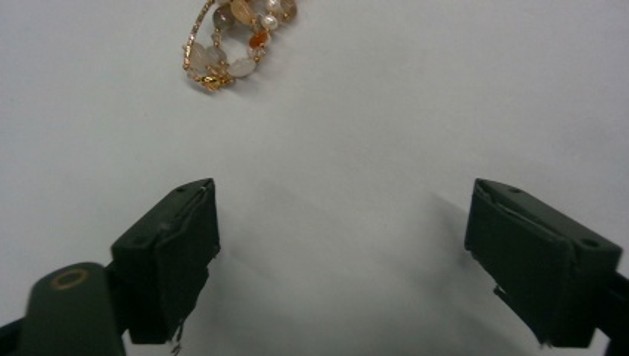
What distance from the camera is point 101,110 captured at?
0.414 ft

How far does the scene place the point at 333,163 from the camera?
0.120 m

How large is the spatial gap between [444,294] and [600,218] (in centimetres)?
6.2

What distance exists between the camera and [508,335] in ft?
0.356

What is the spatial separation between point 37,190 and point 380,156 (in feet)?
0.421

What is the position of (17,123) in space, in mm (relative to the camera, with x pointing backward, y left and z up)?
(-125, 116, 22)

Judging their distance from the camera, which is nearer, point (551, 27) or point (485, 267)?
point (485, 267)

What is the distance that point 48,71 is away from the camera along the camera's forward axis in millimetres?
131

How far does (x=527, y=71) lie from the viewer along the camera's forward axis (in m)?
0.125

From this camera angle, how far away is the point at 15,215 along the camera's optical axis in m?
0.117

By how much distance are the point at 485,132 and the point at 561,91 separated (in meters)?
0.035

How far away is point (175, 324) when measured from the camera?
0.069m

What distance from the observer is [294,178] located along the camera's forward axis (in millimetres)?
119

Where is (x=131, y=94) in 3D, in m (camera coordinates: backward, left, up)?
(-0.127, 0.072, 0.034)

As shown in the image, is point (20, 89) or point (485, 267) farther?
point (20, 89)

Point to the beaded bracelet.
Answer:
[239,36]

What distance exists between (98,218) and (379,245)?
10.3 cm

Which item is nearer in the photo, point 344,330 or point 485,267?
point 485,267
